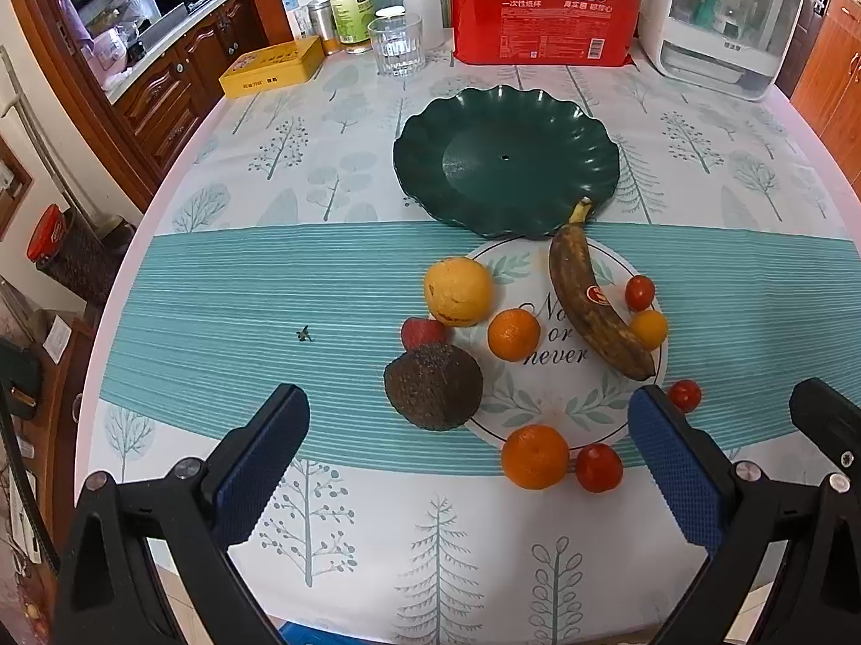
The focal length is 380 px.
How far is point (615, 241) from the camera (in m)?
0.35
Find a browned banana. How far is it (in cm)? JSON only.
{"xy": [594, 294], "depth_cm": 28.0}
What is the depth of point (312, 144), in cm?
44.5
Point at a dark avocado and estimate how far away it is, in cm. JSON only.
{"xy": [434, 386], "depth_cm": 23.2}
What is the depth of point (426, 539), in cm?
22.5
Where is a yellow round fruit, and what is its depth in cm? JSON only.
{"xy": [459, 291], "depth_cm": 27.3}
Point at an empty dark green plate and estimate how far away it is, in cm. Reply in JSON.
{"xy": [507, 161], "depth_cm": 39.6}
